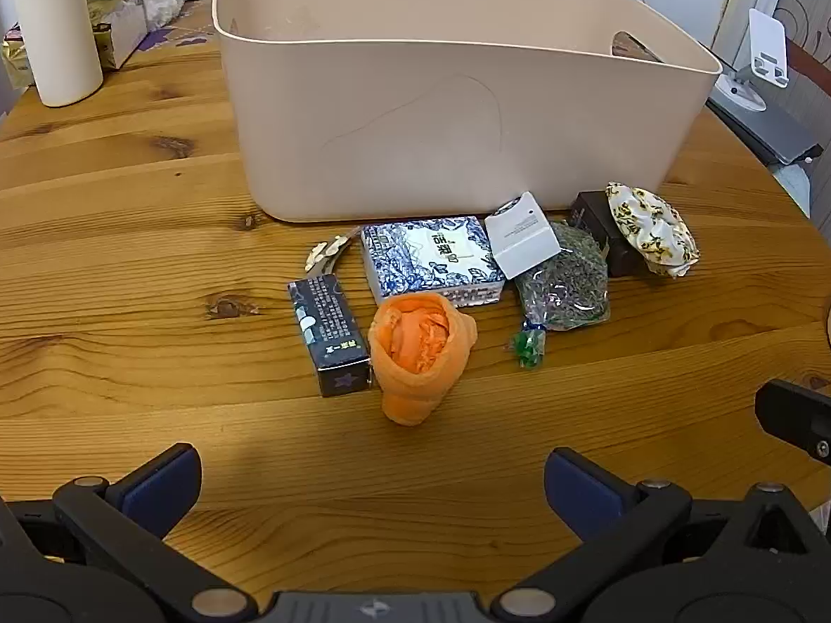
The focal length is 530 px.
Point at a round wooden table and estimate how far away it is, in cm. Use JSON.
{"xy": [93, 288], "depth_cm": 25.7}
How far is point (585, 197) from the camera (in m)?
0.28
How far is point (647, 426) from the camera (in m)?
0.23
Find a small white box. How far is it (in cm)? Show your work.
Position in the image: (522, 235)
Edges: (491, 249), (546, 219)
Size in the image = √((546 − 491)² + (249 − 219)²) = 63 px
Physical size ≈ 3.0 cm
Distance = focal length × physical size ÷ size in the image = 530 × 3.0 ÷ 63 = 25.2 cm
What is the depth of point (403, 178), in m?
0.26
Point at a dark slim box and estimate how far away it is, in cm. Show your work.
Position in the image: (329, 337)
Edges: (312, 278), (352, 393)
Size in the image = √((352 − 312)² + (393 − 278)²) = 122 px
Physical size ≈ 5.5 cm
Distance = focal length × physical size ÷ size in the image = 530 × 5.5 ÷ 122 = 23.9 cm
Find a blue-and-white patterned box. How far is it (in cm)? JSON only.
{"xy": [431, 260], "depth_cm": 24.9}
